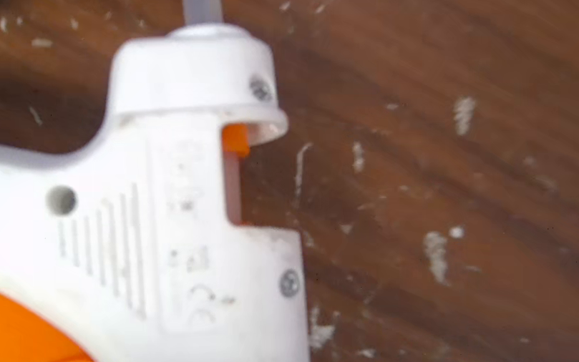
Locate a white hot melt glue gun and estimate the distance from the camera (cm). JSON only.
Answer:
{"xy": [174, 232], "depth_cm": 7.1}

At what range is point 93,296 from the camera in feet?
0.226

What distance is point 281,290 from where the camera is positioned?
0.246 ft

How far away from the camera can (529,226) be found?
5.59 inches

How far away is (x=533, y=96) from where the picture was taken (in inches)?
5.82

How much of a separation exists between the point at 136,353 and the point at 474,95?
0.114 m

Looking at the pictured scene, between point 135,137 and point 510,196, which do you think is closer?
point 135,137

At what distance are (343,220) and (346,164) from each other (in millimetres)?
14

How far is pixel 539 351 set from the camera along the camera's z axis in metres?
0.137

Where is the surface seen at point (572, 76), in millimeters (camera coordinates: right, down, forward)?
(77, -27, 151)

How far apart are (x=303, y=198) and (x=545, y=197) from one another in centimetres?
6.7

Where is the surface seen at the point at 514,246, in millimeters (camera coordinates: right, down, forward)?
(59, 17, 140)

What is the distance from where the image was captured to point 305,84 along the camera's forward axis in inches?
5.32

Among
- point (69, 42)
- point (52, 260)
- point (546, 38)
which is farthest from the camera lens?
point (546, 38)

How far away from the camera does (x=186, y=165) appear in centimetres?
7.3

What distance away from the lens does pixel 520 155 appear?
5.69 inches

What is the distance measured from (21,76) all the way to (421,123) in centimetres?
10.8

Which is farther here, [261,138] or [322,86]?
[322,86]
